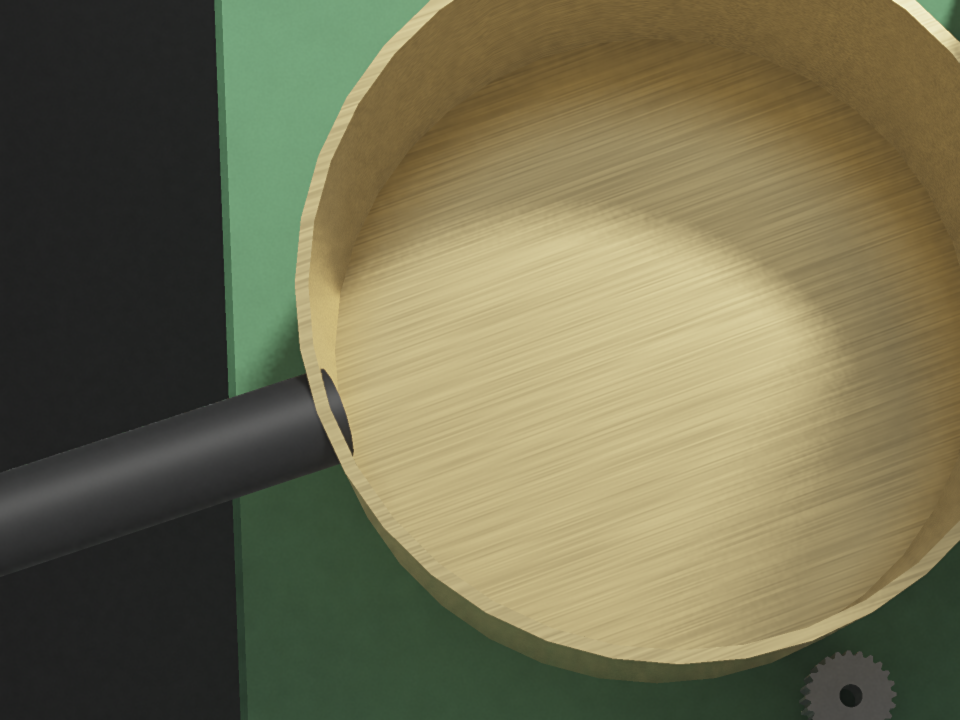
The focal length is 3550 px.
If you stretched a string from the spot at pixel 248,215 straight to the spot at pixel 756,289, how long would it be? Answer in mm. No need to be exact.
129mm
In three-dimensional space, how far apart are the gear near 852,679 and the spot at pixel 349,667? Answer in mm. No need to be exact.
123mm
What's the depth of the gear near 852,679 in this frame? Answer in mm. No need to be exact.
856mm
